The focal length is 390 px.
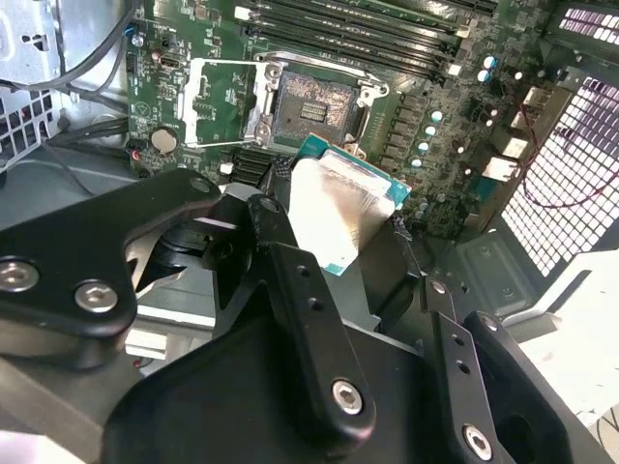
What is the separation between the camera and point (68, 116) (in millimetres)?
322

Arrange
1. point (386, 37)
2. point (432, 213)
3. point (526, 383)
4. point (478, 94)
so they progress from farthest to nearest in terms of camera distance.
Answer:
1. point (432, 213)
2. point (478, 94)
3. point (386, 37)
4. point (526, 383)

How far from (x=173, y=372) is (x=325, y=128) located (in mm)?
266

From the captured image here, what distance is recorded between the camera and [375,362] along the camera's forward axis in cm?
8.1

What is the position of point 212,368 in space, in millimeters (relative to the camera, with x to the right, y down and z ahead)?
(-16, 23, 64)

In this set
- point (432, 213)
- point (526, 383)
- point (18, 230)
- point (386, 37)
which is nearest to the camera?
point (18, 230)

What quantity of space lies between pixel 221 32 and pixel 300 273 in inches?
9.56

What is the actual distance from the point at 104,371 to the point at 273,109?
0.865 feet

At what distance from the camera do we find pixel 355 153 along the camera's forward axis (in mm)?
316

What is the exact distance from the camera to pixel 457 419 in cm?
6.8

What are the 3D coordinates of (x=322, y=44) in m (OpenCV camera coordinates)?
(0.011, -0.131, 0.270)

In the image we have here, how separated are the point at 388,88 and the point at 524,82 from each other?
0.323 feet

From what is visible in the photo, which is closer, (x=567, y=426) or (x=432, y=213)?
(x=567, y=426)

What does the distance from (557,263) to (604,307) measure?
0.27 metres

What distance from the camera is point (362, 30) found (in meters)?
0.26

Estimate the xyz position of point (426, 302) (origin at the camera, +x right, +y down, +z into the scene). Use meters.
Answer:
(0.033, 0.020, 0.107)

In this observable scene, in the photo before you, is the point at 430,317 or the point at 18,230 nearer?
the point at 18,230

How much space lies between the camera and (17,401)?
0.06 metres

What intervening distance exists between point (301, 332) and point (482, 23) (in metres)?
0.28

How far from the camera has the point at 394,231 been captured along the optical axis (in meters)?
0.14

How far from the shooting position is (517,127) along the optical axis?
0.941ft

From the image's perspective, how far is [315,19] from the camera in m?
0.26

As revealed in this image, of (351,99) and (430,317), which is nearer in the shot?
(430,317)
